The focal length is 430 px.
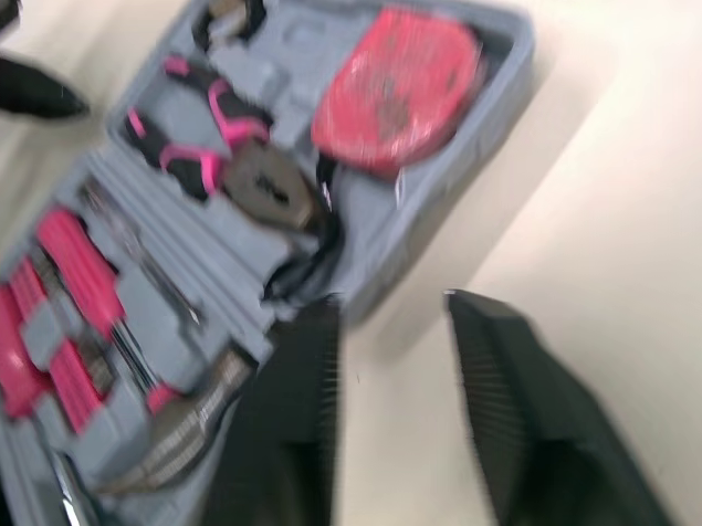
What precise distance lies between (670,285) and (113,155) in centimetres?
24.7

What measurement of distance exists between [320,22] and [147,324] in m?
0.15

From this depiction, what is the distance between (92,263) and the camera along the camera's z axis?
8.06 inches

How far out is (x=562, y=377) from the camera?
6.8 centimetres

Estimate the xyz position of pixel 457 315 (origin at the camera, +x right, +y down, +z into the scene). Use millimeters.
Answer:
(23, 11, 95)

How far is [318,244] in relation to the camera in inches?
5.96

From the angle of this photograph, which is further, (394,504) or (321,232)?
(321,232)

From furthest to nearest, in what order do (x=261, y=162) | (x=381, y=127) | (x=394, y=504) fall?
(x=261, y=162) → (x=381, y=127) → (x=394, y=504)

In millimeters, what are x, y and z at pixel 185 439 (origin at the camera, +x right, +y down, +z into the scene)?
(-56, 60, 146)

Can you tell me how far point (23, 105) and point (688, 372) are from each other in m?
0.33

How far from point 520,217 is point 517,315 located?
0.06 meters

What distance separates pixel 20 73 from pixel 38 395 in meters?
0.18

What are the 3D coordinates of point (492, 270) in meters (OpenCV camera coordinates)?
(0.042, 0.002, 0.130)

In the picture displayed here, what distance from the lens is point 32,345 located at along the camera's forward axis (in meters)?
0.20

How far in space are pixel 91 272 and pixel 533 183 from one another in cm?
19.1

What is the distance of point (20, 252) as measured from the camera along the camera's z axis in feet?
0.79

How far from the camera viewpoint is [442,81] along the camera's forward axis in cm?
13.6

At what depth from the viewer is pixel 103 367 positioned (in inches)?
7.09

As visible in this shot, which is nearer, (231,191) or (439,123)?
(439,123)

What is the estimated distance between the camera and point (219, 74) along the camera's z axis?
0.676 ft

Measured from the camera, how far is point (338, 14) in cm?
18.9

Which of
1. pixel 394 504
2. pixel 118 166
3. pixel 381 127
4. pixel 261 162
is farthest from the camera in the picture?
pixel 118 166
